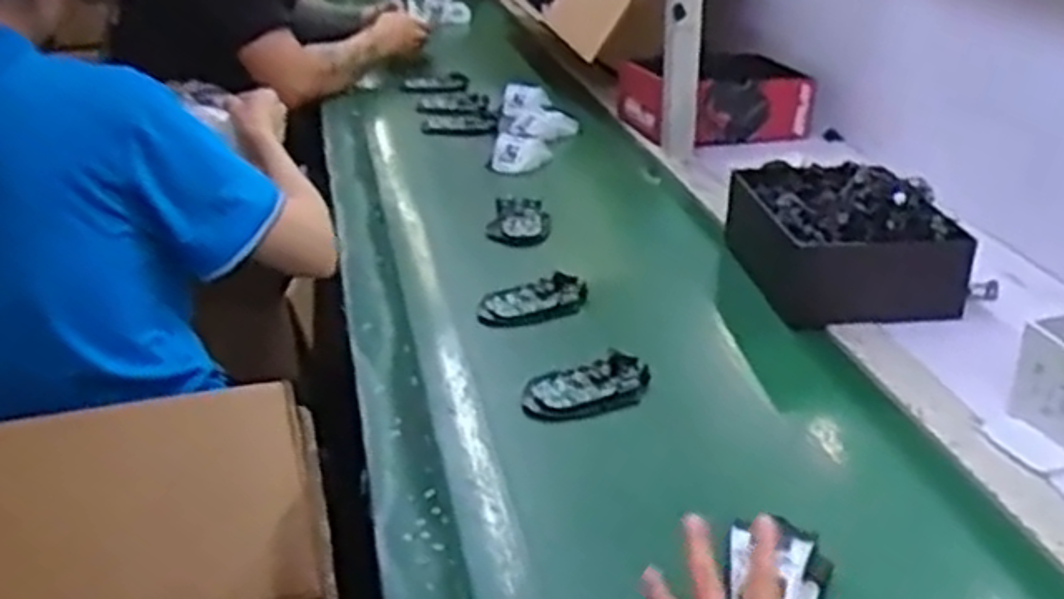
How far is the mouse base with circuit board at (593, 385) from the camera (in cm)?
94.9
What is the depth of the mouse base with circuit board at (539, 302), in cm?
110.2
